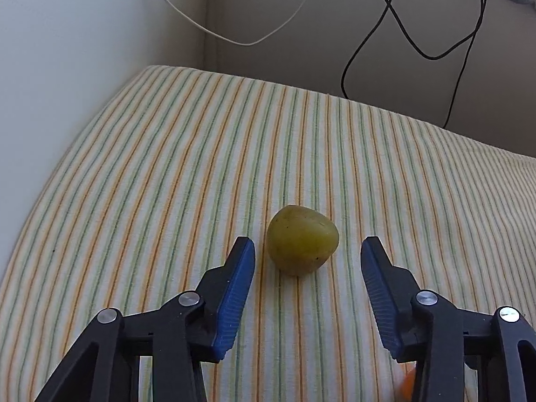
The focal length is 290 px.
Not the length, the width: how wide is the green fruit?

I'd say 3.2 centimeters.

